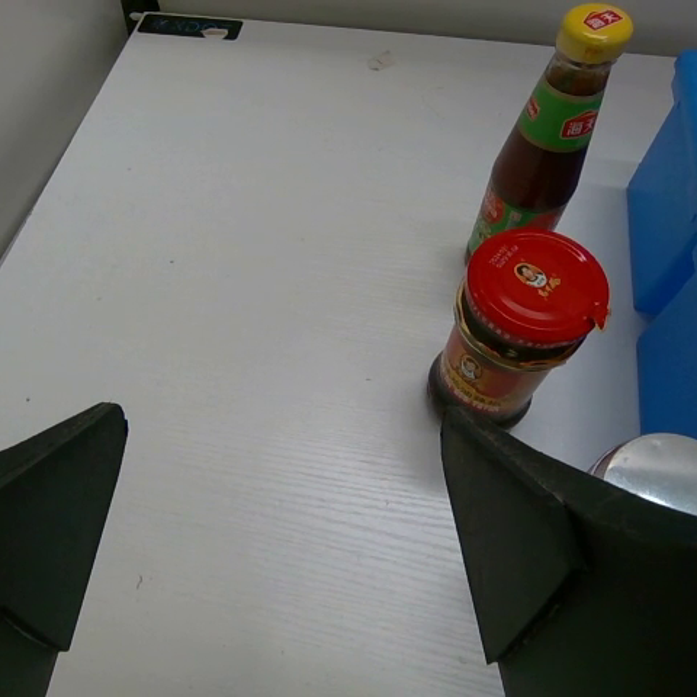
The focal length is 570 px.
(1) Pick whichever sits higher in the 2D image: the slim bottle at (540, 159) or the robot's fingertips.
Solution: The slim bottle at (540, 159).
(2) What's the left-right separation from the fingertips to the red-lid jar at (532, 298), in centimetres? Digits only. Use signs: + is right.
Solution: +11.1
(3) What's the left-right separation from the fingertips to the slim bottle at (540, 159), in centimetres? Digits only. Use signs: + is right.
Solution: +14.4
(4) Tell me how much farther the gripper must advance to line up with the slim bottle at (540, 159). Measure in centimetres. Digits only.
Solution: 21.5
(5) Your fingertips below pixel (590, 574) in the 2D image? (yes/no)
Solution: No.
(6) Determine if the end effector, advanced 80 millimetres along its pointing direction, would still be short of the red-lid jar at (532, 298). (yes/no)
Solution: Yes.
